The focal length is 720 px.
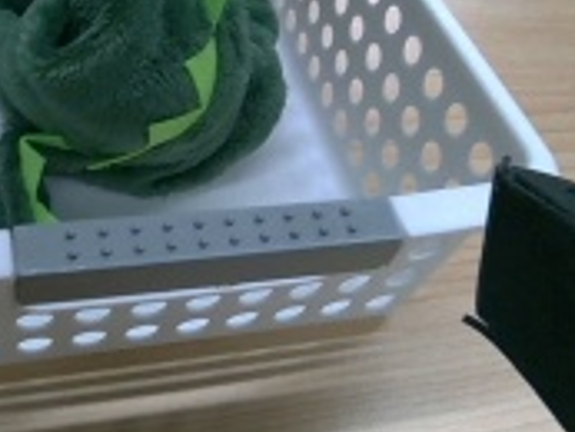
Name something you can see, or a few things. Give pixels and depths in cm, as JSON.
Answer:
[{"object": "white perforated basket", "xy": [430, 104], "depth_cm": 21.4}, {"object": "crumpled dark green towel", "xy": [124, 21], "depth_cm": 16.3}]

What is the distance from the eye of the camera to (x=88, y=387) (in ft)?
0.639

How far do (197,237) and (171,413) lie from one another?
0.075 meters

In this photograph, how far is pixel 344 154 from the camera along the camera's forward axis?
0.851ft

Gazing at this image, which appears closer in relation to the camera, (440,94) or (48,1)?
(48,1)

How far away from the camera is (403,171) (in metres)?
0.228

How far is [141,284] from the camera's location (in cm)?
14.2

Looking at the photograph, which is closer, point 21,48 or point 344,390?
point 21,48

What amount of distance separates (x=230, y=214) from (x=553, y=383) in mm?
72

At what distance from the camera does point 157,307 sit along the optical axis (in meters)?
0.177

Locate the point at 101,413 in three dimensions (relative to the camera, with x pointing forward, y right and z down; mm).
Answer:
(191, -50, 53)

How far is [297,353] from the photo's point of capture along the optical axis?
219 mm

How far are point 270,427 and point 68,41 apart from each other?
4.60 inches

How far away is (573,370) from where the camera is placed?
90mm

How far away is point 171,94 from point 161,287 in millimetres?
57

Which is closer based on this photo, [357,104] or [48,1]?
[48,1]

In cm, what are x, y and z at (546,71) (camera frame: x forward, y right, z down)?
(33.6, 11.1, -6.4)

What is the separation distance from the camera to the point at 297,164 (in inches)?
10.25
